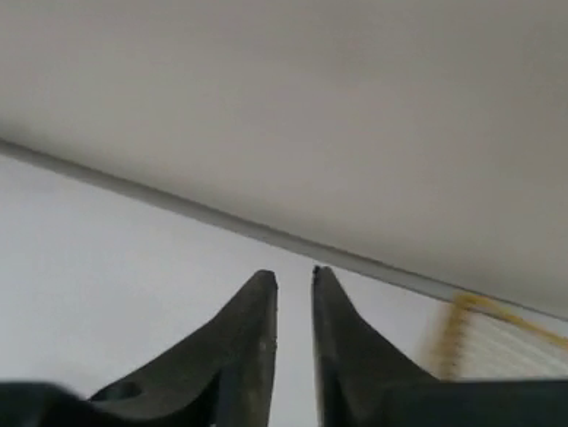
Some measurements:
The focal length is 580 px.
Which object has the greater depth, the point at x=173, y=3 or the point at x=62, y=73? The point at x=62, y=73.
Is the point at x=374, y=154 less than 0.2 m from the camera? No.
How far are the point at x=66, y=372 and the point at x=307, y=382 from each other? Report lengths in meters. 0.233 m.
